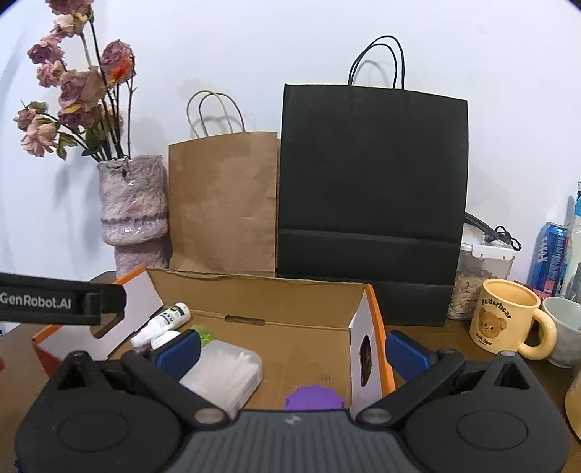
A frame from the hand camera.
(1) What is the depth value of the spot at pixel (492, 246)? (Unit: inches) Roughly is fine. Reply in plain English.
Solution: The spot at pixel (492, 246) has a depth from the camera of 13 inches.
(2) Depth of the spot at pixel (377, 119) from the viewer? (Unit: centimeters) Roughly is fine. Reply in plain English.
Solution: From where the picture was taken, the spot at pixel (377, 119) is about 33 centimeters away.
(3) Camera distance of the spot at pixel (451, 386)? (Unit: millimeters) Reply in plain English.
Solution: The z-distance from the camera to the spot at pixel (451, 386) is 69 millimeters.
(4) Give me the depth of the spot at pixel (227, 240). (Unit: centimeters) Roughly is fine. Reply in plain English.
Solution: The distance from the camera to the spot at pixel (227, 240) is 44 centimeters.
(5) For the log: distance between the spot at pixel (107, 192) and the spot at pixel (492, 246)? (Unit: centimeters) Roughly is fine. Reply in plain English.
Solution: The real-world distance between the spot at pixel (107, 192) and the spot at pixel (492, 246) is approximately 61 centimeters.
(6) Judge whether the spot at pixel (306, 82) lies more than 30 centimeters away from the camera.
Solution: Yes
